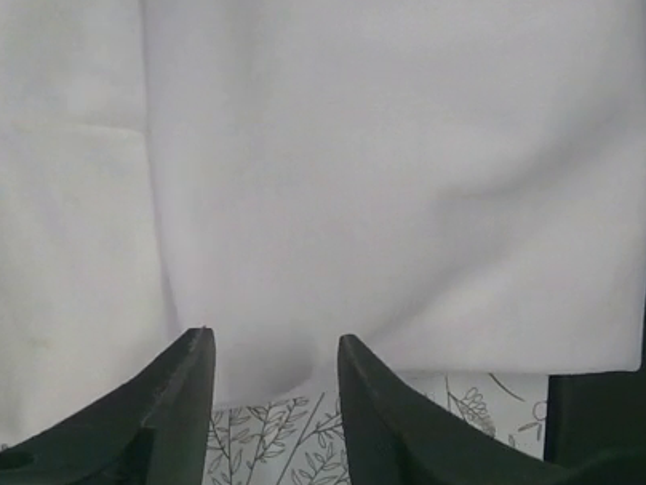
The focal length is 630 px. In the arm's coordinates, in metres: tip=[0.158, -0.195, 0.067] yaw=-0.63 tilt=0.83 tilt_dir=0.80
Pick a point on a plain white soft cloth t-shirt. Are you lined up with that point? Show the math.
Plain white soft cloth t-shirt: at (287, 116)
Going straight down, the gripper lands at: (250, 318)
Offset right in the image ≈ 0.011 m
Offset up in the image ≈ 0.063 m
Image right, in the arm's axes = (cos(yaw), sin(yaw)) = (cos(-0.63), sin(-0.63)) = (0.808, -0.589)
Image up, in the arm's axes = (-sin(yaw), cos(yaw)) = (0.589, 0.808)
Move = offset right * image right + offset up * image up = 0.011 * (0.808, -0.589) + 0.063 * (0.589, 0.808) = (0.046, 0.044) m
Goal = tip + move = (0.158, -0.195) + (0.046, 0.044) = (0.204, -0.151) m
Length of the move = sqrt(0.046^2 + 0.044^2) = 0.064 m
Lined up (within 0.02 m)? 0.064 >= 0.02, so no
